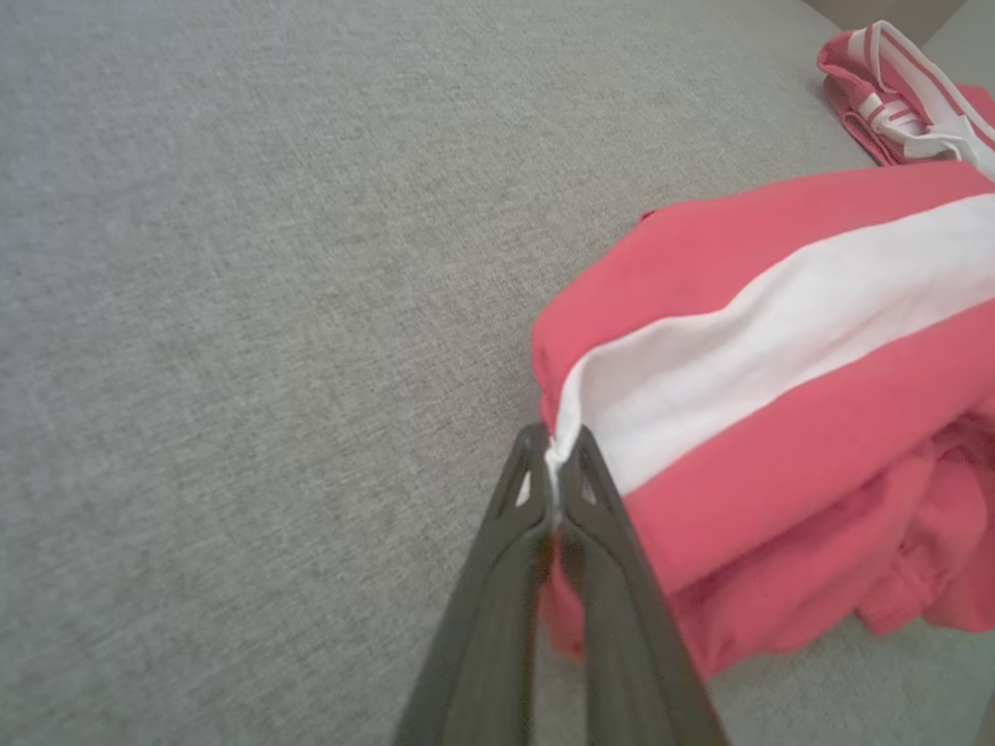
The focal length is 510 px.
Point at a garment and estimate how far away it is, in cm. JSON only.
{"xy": [818, 348], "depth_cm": 10.8}
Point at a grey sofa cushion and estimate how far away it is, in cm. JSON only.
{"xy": [251, 205], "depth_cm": 12.6}
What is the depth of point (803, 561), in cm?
9.4
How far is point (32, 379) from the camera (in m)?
0.093
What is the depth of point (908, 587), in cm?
11.9
